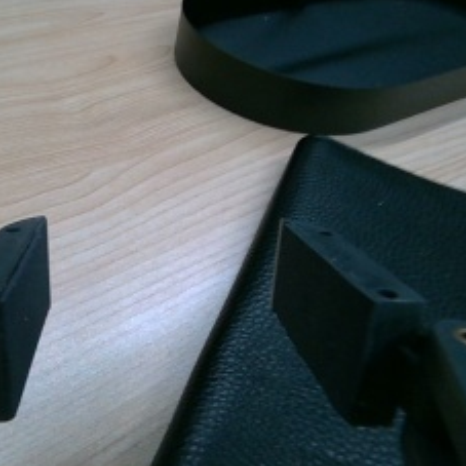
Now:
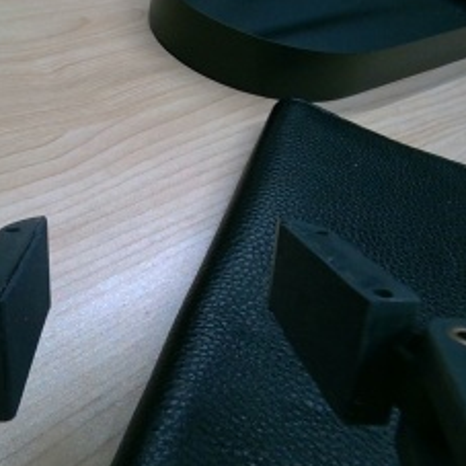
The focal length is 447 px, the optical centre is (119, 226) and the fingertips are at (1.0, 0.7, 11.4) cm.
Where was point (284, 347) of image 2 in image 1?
[304, 394]
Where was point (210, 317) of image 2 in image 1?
[230, 361]
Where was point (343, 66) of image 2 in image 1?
[367, 100]
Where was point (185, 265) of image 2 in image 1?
[208, 305]
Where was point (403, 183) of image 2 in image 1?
[430, 222]
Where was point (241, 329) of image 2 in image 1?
[261, 374]
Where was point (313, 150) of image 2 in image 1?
[336, 189]
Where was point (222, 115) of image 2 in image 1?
[247, 151]
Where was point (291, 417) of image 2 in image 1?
out of view
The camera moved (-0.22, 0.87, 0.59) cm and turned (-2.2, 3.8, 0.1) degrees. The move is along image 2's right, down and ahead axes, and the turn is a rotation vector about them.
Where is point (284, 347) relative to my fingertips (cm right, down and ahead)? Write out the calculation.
Same point in image 1: (304, 394)
Lens distortion: small
Corrected for the turn = (304, 394) rotated by (2.2, -3.8, -0.1) degrees = (268, 371)
Shift in y = 371 - 347 = 24 px
Pixels from centre = 371 - 226 = 145 px
Depth = (focal length × move down - pixels from centre × move ahead) / shift = (447 × 0.87 - 145 × 0.59) / 24 = (388.89 - 85.55) / 24 = 303.34 / 24 = 12.6 cm
Right of the camera = (x - centre x) × depth / focal length = (284 - 119) × 12.6 / 447 = 4.7 cm
Down from the camera = (y - centre y) × depth / focal length = (347 - 226) × 12.6 / 447 = 3.4 cm
From the fingertips = (right, down, depth) - fingertips = (4.7, 3.4, 12.6) - (1.0, 0.7, 11.4) = (3.7, 2.7, 1.2) cm
Would the fingertips close on that exact spot? no
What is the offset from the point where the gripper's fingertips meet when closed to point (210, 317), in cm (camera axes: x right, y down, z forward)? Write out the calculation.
Same point in image 1: (230, 361)
Lens distortion: small
Corrected for the turn = (230, 361) rotated by (2.2, -3.8, -0.1) degrees = (198, 341)
Shift in y = 341 - 317 = 24 px
Pixels from centre = 341 - 226 = 115 px
Depth = (focal length × move down - pixels from centre × move ahead) / shift = (447 × 0.87 - 115 × 0.59) / 24 = (388.89 - 67.85) / 24 = 321.04 / 24 = 13.4 cm
Right of the camera = (x - centre x) × depth / focal length = (210 - 119) × 13.4 / 447 = 2.7 cm
Down from the camera = (y - centre y) × depth / focal length = (317 - 226) × 13.4 / 447 = 2.7 cm
From the fingertips = (right, down, depth) - fingertips = (2.7, 2.7, 13.4) - (1.0, 0.7, 11.4) = (1.7, 2.0, 2.0) cm
Would the fingertips close on that exact spot? no
